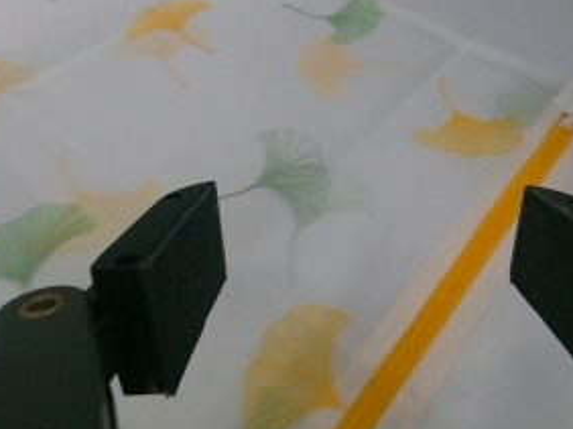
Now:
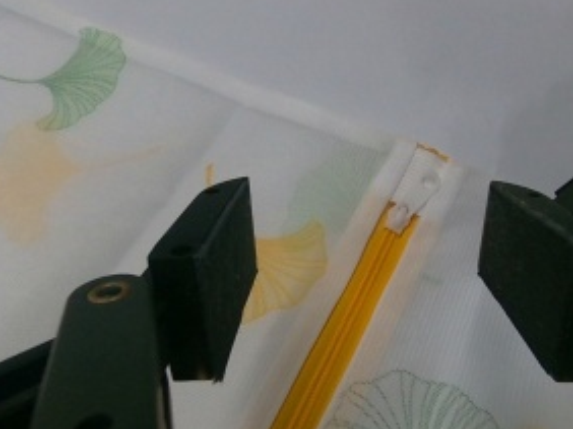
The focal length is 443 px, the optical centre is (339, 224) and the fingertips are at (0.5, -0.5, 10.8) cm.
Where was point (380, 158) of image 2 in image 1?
[556, 90]
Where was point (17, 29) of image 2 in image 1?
out of view
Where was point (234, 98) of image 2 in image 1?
[452, 46]
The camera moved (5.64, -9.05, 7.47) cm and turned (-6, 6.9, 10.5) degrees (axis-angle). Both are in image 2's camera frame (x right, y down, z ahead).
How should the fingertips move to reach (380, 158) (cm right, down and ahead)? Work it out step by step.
Match in image 1: (556, 90)
Lens distortion: small
With the camera's turn undone = (556, 90) rotated by (6, -6.9, -10.5) degrees = (469, 13)
Disparity in y = 13 − 158 = -145 px
Pixels from centre = 13 − 224 = -211 px
Depth = (focal length × move down − pixels from centre × move ahead) / disparity = (443 × (-9.05) − (-211) × 7.47) / (-145) = (-4009.15 − (-1576.17)) / (-145) = -2432.98 / (-145) = 16.8 cm
Right of the camera = (x − centre x) × depth / focal length = (380 − 339) × 16.8 / 443 = 1.6 cm
Down from the camera = (y − centre y) × depth / focal length = (158 − 224) × 16.8 / 443 = -2.5 cm
From the fingertips = (right, down, depth) − fingertips = (1.6, -2.5, 16.8) − (0.5, -0.5, 10.8) = (1.1, -2.0, 6.0) cm
Between the fingers? no
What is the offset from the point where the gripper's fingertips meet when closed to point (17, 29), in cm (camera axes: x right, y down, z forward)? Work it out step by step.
Match in image 1: out of view, so can't triangulate
Depth ≈ 19.2 cm
Right of the camera ≈ -14.2 cm
Down from the camera ≈ -8.5 cm
From the fingertips = (right, down, depth) − fingertips = (-14.2, -8.5, 19.2) − (0.5, -0.5, 10.8) = (-14.7, -8.0, 8.4) cm
Between the fingers? no
